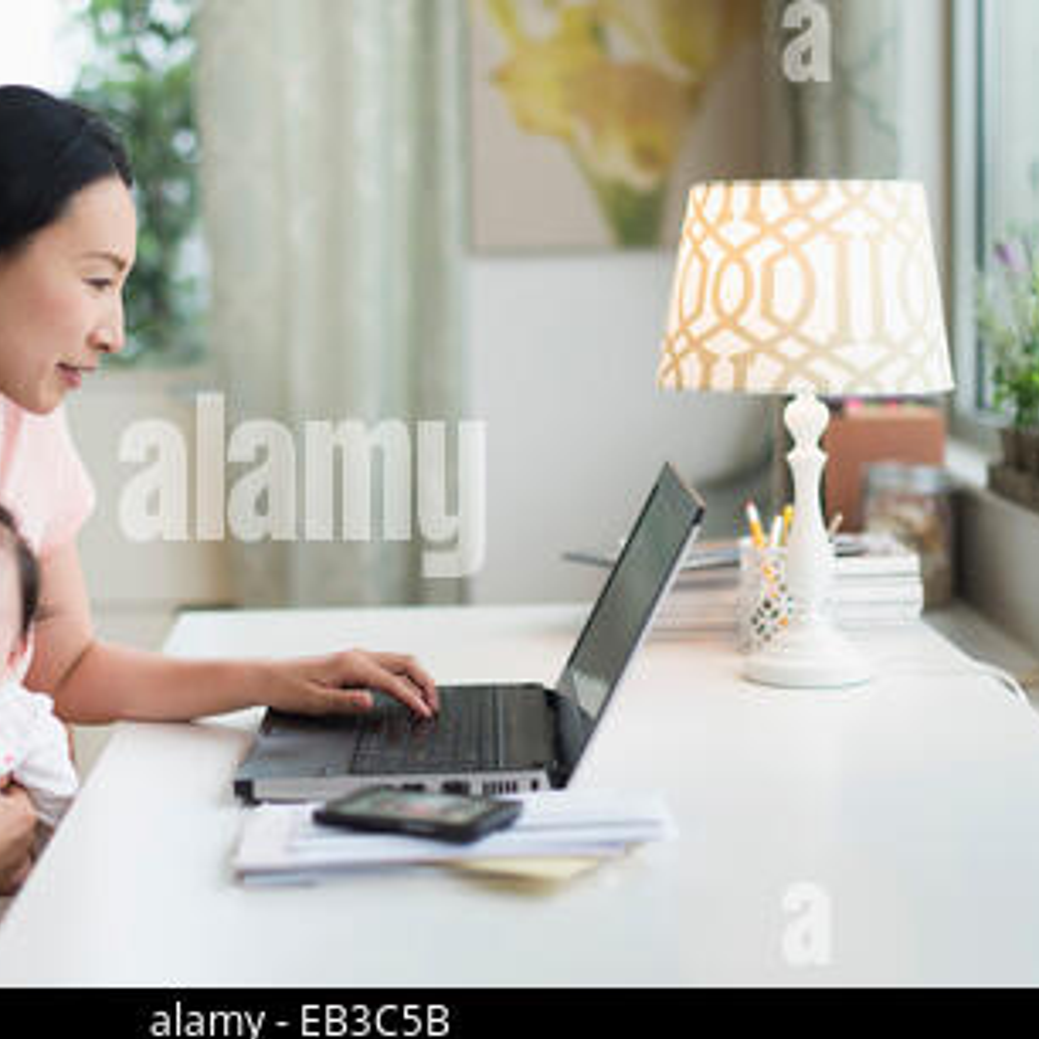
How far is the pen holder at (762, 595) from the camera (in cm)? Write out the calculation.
Opposite edges: (748, 541), (747, 651)
Real size across the view ≈ 11.1 cm
Apparent size = √((748 - 747)² + (651 - 541)²) = 110 px
Focal length ≈ 1950 px
Depth = focal length × real size / apparent size = 1950 × 11.1 / 110 = 196.8 cm
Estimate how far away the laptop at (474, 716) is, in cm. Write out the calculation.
Opposite edges: (237, 797), (705, 506)
Real size across the view ≈ 45.7 cm
Apparent size = √((705 - 237)² + (797 - 506)²) = 551 px
Depth = focal length × real size / apparent size = 1950 × 45.7 / 551 = 161.7 cm
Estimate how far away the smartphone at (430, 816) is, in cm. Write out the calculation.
Opposite edges: (316, 807), (515, 823)
Real size across the view ≈ 13.8 cm
Apparent size = √((515 - 316)² + (823 - 807)²) = 200 px
Depth = focal length × real size / apparent size = 1950 × 13.8 / 200 = 134.6 cm
